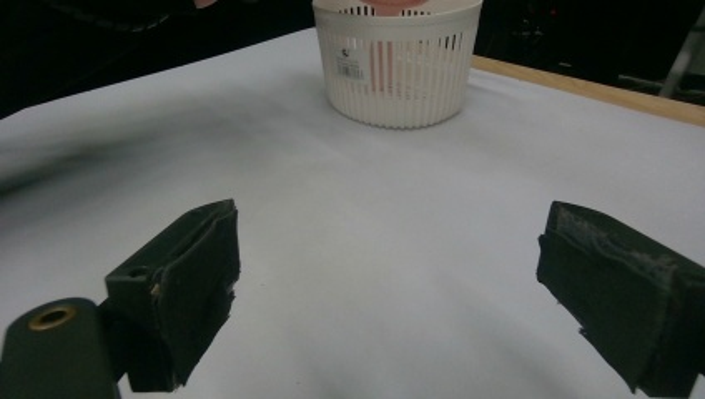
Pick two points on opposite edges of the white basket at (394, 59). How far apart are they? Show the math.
Physical span ≈ 13.5 cm
Edges: (323, 64), (469, 64)
Apparent span = 469 - 323 = 146 px
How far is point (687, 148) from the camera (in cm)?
29.3
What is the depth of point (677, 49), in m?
1.359
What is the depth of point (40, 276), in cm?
22.9
